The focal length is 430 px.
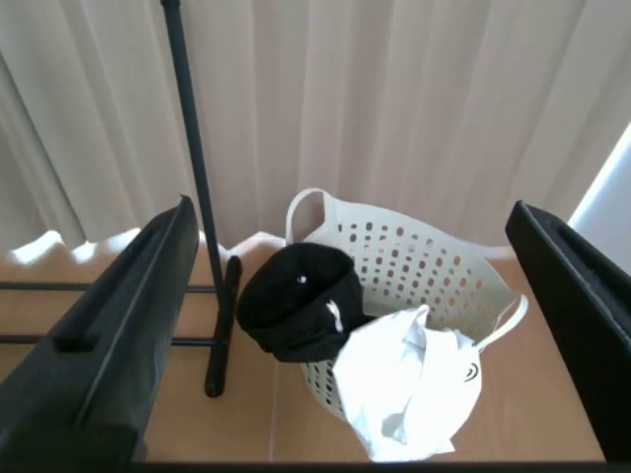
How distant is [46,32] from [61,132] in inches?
8.60

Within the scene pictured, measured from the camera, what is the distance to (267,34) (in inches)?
33.35

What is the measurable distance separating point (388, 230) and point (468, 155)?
0.30m

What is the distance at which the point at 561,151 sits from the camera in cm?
104.8

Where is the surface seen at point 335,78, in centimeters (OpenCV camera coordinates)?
(4.4, -33.8, 91.0)

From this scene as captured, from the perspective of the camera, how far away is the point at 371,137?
100.1 centimetres

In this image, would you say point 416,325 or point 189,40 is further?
point 189,40

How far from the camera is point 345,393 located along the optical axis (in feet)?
2.15

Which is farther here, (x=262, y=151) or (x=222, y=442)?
(x=262, y=151)

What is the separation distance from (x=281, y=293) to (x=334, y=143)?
17.46 inches

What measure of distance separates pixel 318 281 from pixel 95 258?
782 mm

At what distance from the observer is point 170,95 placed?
3.130ft

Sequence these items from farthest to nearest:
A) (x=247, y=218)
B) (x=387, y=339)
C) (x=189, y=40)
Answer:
(x=247, y=218)
(x=189, y=40)
(x=387, y=339)

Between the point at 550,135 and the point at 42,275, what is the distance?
4.486 feet

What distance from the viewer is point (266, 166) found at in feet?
3.50

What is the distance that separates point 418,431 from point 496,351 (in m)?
0.54

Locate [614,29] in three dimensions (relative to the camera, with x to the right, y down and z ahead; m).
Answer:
(0.602, -0.417, 0.840)

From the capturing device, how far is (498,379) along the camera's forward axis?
3.337 ft

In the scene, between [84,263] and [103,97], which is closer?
[103,97]

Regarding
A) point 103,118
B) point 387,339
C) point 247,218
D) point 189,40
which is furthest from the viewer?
point 247,218

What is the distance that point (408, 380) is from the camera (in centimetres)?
62.6

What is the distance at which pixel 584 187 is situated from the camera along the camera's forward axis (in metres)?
1.12

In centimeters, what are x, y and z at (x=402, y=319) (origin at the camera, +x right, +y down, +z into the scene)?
(13.7, 13.0, 66.4)
